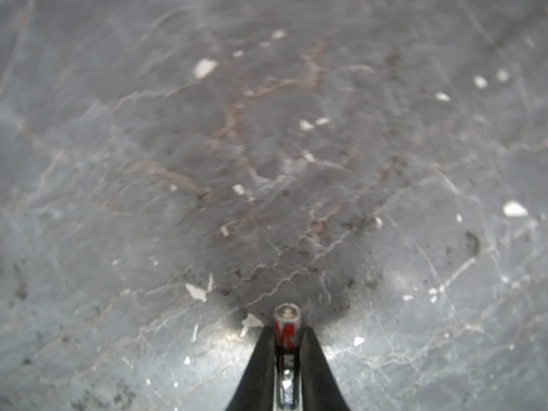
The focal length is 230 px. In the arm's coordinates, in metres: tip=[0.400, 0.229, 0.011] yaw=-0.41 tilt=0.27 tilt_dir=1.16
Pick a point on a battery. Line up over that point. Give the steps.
Battery: at (288, 311)
Spot straight below the gripper: (287, 333)
Gap right in the image ≈ 0.000 m
Gap up in the image ≈ 0.011 m
Image right, in the arm's axes = (cos(yaw), sin(yaw)) = (cos(-0.41), sin(-0.41)) = (0.917, -0.399)
Image up, in the arm's axes = (-sin(yaw), cos(yaw)) = (0.399, 0.917)
Move = gap right * image right + gap up * image up = 0.000 * (0.917, -0.399) + 0.011 * (0.399, 0.917) = (0.004, 0.010) m
New position = tip + move = (0.400, 0.229) + (0.004, 0.010) = (0.404, 0.239) m
Distance to move = sqrt(0.004^2 + 0.010^2) = 0.011 m
Lined up already (within 0.02 m)? 0.011 < 0.02, so yes
